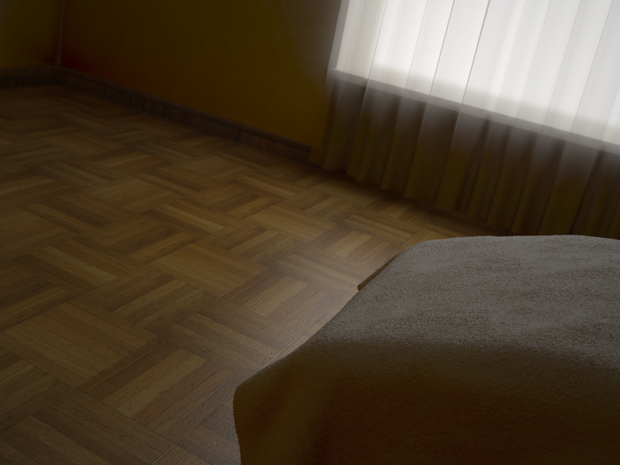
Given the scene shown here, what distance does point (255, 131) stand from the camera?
3221 millimetres

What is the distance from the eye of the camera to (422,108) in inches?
108

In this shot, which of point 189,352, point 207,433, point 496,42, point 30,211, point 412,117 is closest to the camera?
point 207,433

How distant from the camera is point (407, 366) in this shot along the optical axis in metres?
0.96

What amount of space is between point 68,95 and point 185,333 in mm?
2293

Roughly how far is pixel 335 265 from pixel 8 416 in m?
1.11

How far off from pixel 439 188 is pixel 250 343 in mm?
1372

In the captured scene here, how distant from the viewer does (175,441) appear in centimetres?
133

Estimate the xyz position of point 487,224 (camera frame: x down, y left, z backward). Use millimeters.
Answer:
(-35, -758, -2832)

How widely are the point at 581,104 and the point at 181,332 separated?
168 cm

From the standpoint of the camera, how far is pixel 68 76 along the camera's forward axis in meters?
3.68

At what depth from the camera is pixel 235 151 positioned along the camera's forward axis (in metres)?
3.13

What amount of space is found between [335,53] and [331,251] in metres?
1.02

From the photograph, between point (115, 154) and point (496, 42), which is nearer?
point (496, 42)

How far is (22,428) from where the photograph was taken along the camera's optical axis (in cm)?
129

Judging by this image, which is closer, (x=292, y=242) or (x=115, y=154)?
(x=292, y=242)

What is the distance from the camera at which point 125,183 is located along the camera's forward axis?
2.50 metres

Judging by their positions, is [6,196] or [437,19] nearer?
[6,196]

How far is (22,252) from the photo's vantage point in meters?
1.88

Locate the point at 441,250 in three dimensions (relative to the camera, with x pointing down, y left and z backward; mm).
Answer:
(36, -275, -1402)

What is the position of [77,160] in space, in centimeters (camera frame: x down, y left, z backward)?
(-29, 92, -263)

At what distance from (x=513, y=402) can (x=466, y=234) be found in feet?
6.01

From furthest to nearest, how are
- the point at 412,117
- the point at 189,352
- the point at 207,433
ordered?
the point at 412,117 → the point at 189,352 → the point at 207,433
